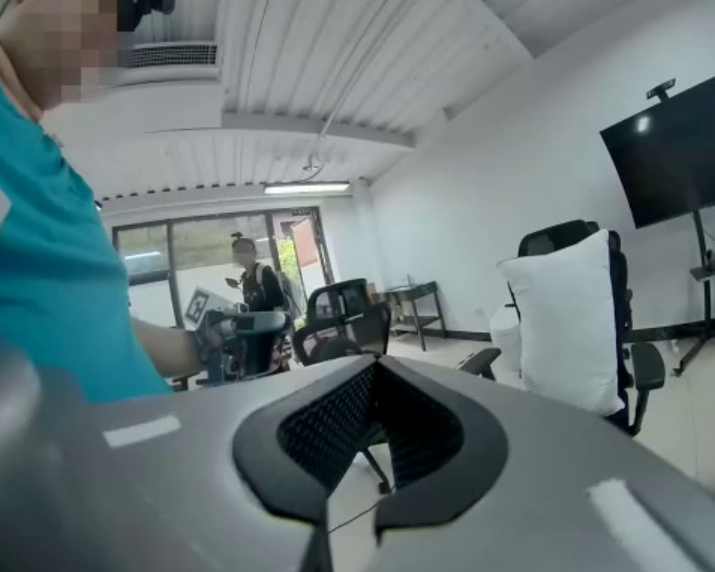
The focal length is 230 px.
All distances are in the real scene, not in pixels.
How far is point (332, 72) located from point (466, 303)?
2890 mm

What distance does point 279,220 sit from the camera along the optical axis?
384.9 cm

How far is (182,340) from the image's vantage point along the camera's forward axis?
32.1cm

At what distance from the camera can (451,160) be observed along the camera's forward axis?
7.559 feet

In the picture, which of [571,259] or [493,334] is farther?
[493,334]

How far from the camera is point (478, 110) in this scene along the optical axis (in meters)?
1.795

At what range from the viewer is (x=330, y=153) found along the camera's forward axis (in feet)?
9.288

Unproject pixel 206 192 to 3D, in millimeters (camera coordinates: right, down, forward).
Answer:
(-2324, -1334, 2944)

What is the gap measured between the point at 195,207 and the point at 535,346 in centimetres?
425.3

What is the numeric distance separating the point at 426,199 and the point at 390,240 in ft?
3.323

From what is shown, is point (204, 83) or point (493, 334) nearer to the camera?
point (204, 83)

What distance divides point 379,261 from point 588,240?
11.272 ft

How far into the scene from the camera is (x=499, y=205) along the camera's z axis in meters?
1.966

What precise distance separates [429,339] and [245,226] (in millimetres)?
3457

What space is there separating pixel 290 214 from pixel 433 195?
2.570 meters

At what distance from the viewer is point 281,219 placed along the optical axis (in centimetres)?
386.3

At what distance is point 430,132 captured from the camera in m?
2.403

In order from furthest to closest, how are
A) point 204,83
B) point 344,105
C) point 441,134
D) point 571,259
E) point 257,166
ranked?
point 257,166 > point 441,134 > point 344,105 > point 204,83 > point 571,259

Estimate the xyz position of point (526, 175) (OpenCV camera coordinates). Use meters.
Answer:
(1.594, -1.007, 1.627)

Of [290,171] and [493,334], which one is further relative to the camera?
[290,171]

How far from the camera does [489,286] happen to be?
232.6 centimetres

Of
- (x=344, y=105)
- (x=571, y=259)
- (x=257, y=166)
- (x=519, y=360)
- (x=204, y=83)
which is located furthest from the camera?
(x=257, y=166)

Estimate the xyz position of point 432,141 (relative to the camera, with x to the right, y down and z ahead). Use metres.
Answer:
(0.949, -1.859, 2.451)
